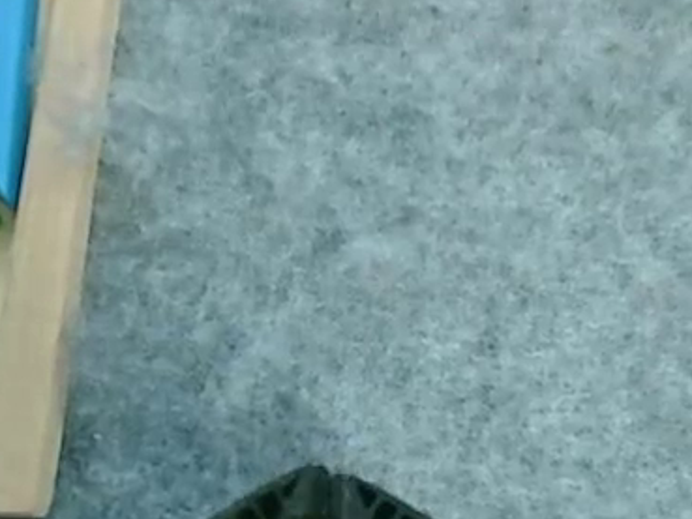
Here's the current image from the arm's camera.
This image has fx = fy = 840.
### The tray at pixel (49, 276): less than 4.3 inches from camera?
No

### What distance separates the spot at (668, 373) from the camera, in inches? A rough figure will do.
Around 6 inches

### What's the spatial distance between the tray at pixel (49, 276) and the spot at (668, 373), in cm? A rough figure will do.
Around 11 centimetres

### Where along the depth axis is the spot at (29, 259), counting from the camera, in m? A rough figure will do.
Around 0.15 metres

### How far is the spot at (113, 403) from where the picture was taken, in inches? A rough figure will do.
Around 6 inches

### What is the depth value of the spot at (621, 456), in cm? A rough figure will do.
Around 15 centimetres

